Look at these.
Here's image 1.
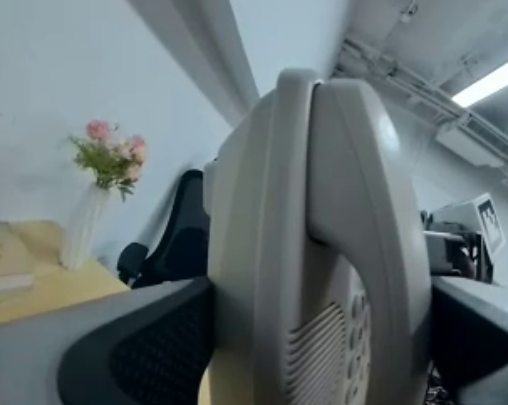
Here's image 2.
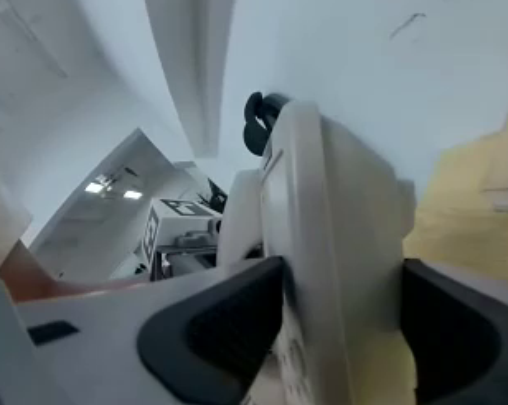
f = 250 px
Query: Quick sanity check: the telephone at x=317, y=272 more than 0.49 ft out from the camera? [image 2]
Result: No
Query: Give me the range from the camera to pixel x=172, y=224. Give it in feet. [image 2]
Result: About 0.9 ft from the camera.
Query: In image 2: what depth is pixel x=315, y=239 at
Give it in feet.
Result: I'd estimate 0.3 ft.
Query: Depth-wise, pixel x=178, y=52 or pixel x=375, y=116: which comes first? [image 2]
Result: Pixel x=375, y=116 is the nearer one.
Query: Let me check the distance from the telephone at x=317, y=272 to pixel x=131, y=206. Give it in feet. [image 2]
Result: About 23.8 ft apart.
